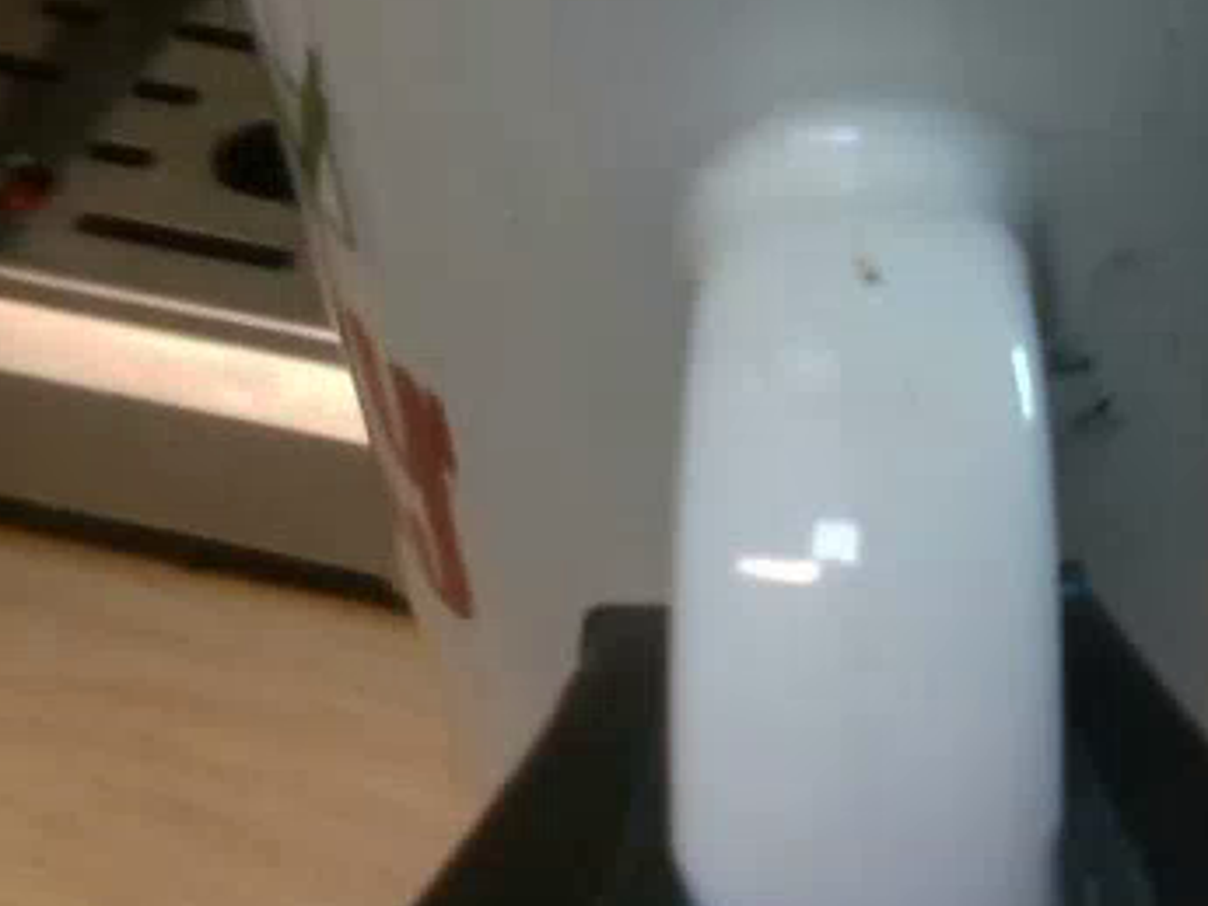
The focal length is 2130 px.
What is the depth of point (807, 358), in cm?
9.2
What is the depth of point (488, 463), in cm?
13.4
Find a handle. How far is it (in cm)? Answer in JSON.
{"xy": [856, 575], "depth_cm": 8.6}
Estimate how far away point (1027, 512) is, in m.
0.091
